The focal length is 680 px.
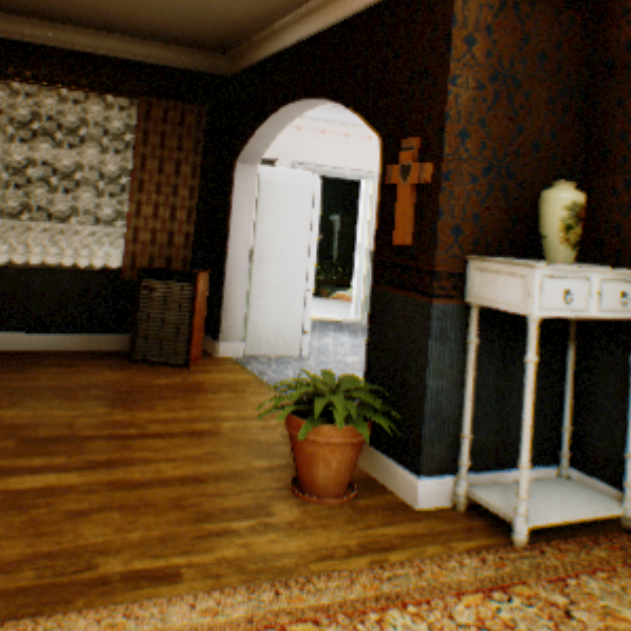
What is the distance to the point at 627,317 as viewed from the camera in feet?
11.9

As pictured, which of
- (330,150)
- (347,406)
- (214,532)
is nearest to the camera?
(214,532)

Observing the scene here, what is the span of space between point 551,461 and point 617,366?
718 millimetres

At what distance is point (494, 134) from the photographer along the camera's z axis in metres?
3.76

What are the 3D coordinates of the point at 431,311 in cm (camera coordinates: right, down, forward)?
(63, -6, 376)

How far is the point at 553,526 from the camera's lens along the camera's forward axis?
3.86m

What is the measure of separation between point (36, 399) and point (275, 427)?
1775mm

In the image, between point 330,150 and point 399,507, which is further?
point 330,150

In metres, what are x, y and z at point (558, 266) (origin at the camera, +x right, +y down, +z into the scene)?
(1.19, -0.27, 3.35)

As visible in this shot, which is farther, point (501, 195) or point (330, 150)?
point (330, 150)

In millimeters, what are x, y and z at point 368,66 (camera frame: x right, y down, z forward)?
(364, -1710, 4362)

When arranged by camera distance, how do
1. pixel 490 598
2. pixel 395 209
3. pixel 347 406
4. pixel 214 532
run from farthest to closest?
pixel 395 209, pixel 347 406, pixel 214 532, pixel 490 598

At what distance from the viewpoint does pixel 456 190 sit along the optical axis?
3708 mm

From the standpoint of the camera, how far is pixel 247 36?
6116 millimetres

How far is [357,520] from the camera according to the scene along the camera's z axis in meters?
3.70

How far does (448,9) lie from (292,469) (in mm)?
2838

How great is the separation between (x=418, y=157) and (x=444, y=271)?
26.8 inches

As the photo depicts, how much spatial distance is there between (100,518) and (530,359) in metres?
2.18

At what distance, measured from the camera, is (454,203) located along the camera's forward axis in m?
3.71

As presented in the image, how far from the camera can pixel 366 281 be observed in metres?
10.5

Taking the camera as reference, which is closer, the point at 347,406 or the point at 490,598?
the point at 490,598

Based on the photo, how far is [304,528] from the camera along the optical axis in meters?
3.55

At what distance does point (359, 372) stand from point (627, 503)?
3.50m
